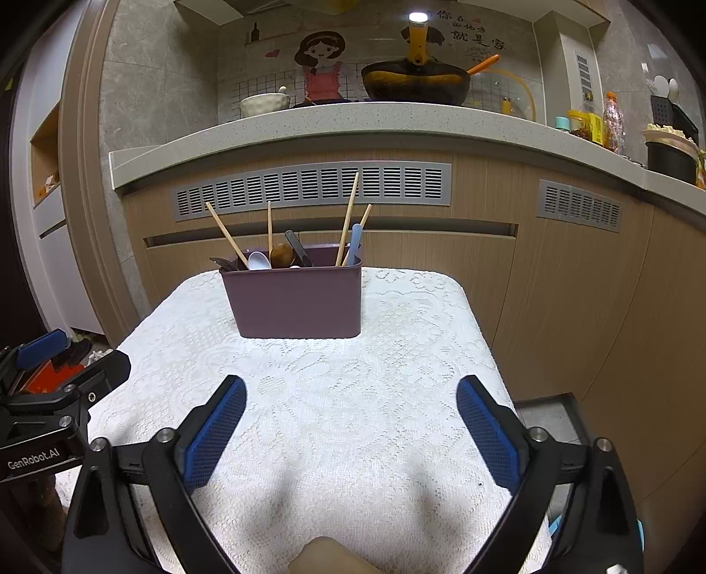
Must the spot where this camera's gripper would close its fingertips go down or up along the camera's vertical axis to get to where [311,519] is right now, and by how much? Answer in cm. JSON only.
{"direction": "down", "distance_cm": 13.6}

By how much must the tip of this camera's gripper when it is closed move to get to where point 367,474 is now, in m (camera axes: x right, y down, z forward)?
(0.012, 0.113, 0.068)

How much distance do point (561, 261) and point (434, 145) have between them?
1.237 feet

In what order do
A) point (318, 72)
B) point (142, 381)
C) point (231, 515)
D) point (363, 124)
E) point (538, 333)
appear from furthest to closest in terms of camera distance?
1. point (318, 72)
2. point (538, 333)
3. point (363, 124)
4. point (142, 381)
5. point (231, 515)

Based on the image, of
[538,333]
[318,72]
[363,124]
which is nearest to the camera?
[363,124]

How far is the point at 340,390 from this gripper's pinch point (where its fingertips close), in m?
0.17

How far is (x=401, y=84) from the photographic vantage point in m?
0.49

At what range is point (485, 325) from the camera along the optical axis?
568 millimetres

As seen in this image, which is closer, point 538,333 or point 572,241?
point 572,241

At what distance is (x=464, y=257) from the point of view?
1.644 feet

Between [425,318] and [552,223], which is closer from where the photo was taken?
[425,318]

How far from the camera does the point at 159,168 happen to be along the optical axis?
1.420 ft

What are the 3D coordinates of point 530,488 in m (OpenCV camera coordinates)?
(0.046, 0.048, 0.046)

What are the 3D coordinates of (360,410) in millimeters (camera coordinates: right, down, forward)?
(9, 114, 262)

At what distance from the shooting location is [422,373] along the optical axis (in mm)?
301

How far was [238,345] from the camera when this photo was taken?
358 millimetres

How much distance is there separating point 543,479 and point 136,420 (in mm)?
372

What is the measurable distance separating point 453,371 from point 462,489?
148 millimetres

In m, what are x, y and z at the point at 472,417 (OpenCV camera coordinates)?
(0.046, 0.045, 0.090)

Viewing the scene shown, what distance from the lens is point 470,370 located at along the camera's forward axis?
0.972ft

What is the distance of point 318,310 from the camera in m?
0.34

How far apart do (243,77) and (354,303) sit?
110.3cm

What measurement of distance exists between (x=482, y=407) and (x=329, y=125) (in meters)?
0.46

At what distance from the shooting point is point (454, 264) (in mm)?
510

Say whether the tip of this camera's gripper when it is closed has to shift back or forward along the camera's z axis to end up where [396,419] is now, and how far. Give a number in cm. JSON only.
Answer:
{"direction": "forward", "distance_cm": 11.9}

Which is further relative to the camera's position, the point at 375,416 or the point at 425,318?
the point at 425,318

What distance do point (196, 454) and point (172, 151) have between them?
1.962ft
